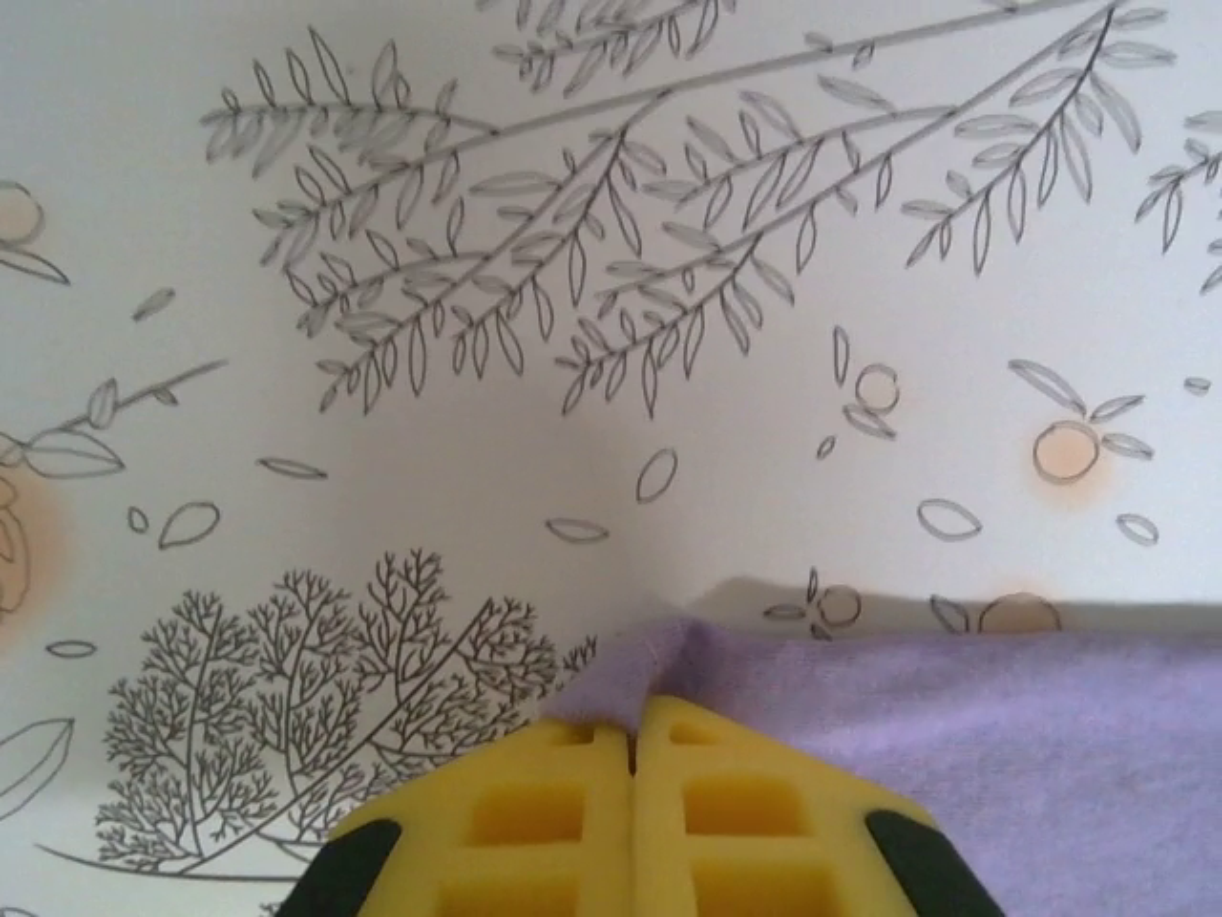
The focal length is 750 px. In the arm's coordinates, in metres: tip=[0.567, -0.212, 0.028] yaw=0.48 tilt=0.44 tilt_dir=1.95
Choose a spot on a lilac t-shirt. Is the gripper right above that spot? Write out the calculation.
Lilac t-shirt: pixel (993, 746)
Where the gripper would land: (630, 723)
Error right in the picture ≈ 0.047 m
Error up in the picture ≈ -0.003 m
Picture right, in the arm's axes = (cos(yaw), sin(yaw)) = (cos(0.48), sin(0.48)) = (0.887, 0.462)
Picture up, in the arm's axes = (-sin(yaw), cos(yaw)) = (-0.462, 0.887)
Move = error right * picture right + error up * picture up = 0.047 * (0.887, 0.462) + (-0.003) * (-0.462, 0.887) = (0.043, 0.019) m
New position = tip + move = (0.567, -0.212) + (0.043, 0.019) = (0.610, -0.193) m
Distance to move = sqrt(0.043^2 + 0.019^2) = 0.047 m
Lined up (within 0.02 m)? 0.047 >= 0.02, so no
